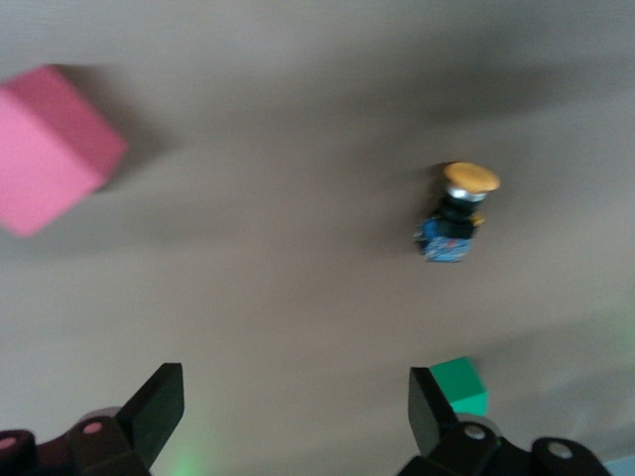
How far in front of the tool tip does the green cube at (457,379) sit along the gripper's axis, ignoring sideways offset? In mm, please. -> 267 millimeters forward.
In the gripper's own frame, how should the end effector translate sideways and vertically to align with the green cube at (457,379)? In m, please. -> Move the gripper 0.168 meters right and 0.119 meters down.
